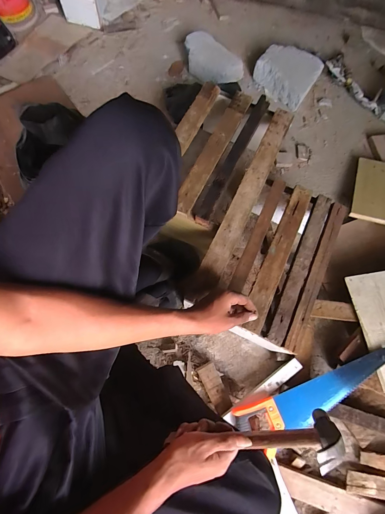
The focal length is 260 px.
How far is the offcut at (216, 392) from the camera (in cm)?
64.7
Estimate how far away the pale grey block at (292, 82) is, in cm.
91.1
